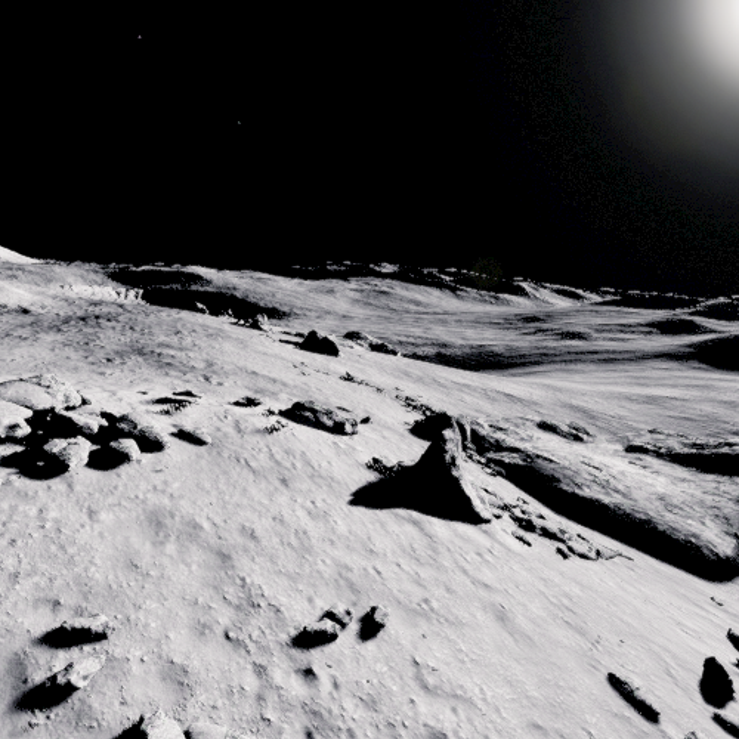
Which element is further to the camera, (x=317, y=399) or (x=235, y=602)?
(x=317, y=399)

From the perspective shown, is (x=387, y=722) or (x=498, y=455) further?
(x=498, y=455)

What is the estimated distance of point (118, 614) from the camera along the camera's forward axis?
8.50 m

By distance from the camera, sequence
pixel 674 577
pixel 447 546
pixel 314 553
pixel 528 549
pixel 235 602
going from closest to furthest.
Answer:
pixel 235 602
pixel 314 553
pixel 447 546
pixel 528 549
pixel 674 577

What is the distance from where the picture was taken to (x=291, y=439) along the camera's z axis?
1823cm

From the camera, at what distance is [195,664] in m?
8.02

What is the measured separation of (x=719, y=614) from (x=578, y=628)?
8998mm

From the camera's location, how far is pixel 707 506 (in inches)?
1067

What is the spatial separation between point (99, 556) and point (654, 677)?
12.5m

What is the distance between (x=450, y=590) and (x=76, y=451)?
968cm

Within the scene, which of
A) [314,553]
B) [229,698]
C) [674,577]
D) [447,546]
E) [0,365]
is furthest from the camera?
[0,365]

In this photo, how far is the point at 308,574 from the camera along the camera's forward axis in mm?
10984

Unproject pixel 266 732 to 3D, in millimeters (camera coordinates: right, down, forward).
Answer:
(-1448, 5260, 7303)

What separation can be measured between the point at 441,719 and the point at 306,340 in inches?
2321

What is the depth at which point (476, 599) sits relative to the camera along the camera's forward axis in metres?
12.0

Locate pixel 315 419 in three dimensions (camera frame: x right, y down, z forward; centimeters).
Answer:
(-233, 222, 2167)

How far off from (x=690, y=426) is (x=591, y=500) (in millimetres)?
42888

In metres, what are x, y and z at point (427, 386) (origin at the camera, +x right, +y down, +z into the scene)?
(7.22, 2.08, 56.66)

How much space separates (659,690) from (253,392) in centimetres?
2366

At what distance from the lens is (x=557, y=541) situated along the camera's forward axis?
18.8m

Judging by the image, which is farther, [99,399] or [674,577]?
[674,577]

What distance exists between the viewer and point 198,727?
23.2 ft

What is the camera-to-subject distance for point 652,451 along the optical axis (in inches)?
1501
